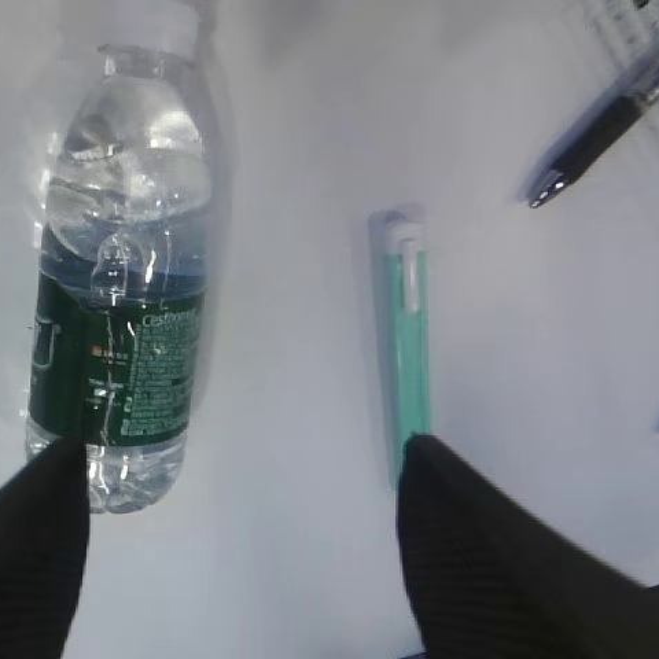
**left or right of the gripper, the bottle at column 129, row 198?**
left

**Tell me the up/down offset of the bottle relative to the end effector's line of sight in the wrist image. Answer in cm. Just the number. Use signs: + is up.**
2.7

**How far must I push the gripper forward so the fingertips line up with the bottle in cm? Just the number.**
11.7

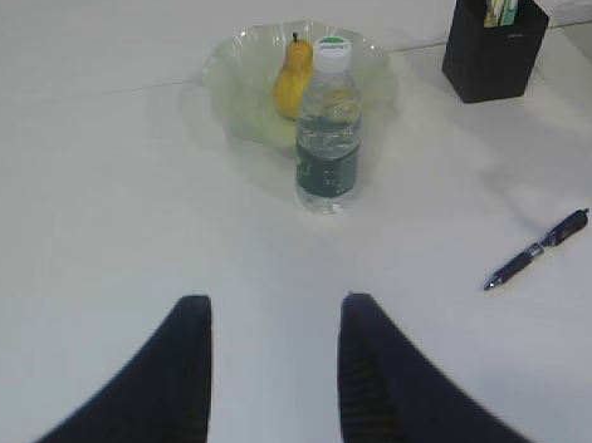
**left or right of the gripper, the bottle?**
right

**How far must I push the gripper forward so the fingertips line up with the bottle in cm? Just the number.**
41.2

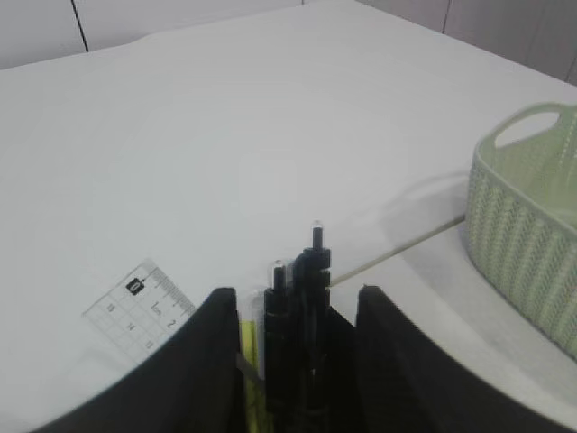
**left or right of the gripper, the ruler?**
left

**How far must I push the gripper forward so the fingertips line up with the ruler in cm? Just the number.**
3.5

